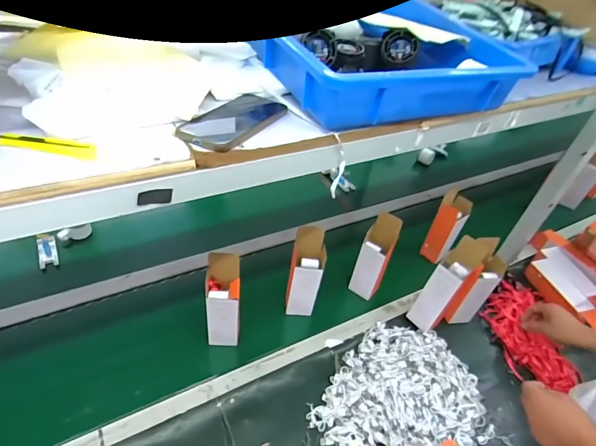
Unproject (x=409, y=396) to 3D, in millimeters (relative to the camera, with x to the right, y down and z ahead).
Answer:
(226, 352, 775)

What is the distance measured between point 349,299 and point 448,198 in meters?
0.386

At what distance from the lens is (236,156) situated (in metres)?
0.463

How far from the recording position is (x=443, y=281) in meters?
0.874

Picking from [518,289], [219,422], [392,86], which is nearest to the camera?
[392,86]

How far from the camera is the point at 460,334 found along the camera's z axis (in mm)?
981

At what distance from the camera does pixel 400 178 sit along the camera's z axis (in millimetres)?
2521

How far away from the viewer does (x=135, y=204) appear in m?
0.433

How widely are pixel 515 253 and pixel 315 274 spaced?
0.732 meters

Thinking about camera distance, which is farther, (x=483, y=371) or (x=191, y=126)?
(x=483, y=371)

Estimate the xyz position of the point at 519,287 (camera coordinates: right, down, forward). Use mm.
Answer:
(626, 182, 1074)

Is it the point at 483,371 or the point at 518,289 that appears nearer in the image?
the point at 483,371

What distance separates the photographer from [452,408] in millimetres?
763

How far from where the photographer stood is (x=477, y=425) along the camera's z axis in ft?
2.596

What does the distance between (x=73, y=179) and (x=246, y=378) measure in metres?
0.570

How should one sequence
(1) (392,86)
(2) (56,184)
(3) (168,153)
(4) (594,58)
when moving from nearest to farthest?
(2) (56,184) < (3) (168,153) < (1) (392,86) < (4) (594,58)

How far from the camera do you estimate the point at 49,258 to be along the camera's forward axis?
3.173 feet

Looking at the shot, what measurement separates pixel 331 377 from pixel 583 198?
128.0 centimetres

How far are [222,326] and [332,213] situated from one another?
0.679 m

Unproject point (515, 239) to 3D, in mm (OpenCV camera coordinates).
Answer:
(678, 51, 1189)

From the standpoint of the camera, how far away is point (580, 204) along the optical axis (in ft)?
4.850

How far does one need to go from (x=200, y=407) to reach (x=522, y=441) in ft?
2.115
